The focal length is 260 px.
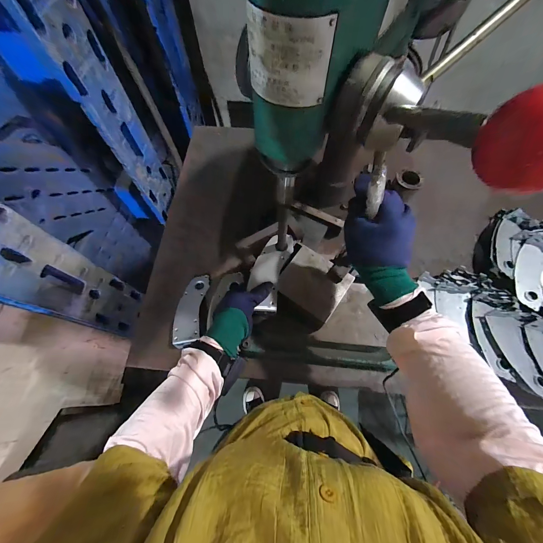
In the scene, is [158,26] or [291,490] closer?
[291,490]

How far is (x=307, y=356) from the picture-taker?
598mm

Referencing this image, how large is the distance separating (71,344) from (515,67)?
1.726 m

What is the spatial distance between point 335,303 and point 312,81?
37.9 centimetres

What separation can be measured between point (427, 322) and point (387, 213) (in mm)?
141

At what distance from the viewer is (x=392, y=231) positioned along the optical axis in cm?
33.6

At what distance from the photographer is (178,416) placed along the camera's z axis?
34.5 cm

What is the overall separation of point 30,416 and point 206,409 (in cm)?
66.7

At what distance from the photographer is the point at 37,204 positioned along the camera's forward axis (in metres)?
0.618

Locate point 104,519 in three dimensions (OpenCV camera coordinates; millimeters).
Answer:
(-142, 210, 219)

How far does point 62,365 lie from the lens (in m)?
0.808

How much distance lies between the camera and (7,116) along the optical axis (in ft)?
1.737

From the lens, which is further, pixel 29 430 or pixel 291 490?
pixel 29 430

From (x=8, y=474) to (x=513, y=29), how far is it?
6.257 ft

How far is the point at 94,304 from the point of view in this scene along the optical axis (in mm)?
688

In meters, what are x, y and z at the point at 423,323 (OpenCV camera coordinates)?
(0.179, 0.061, 0.307)

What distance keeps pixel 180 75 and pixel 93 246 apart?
2.257ft

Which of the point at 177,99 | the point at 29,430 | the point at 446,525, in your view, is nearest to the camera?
the point at 446,525

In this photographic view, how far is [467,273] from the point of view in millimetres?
673

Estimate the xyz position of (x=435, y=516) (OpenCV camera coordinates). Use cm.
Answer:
(13.0, 19.3, 20.5)

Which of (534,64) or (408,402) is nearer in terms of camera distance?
(408,402)

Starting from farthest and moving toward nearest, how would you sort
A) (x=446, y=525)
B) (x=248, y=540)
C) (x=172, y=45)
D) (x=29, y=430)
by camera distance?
(x=172, y=45) → (x=29, y=430) → (x=446, y=525) → (x=248, y=540)

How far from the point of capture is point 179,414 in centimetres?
34.6
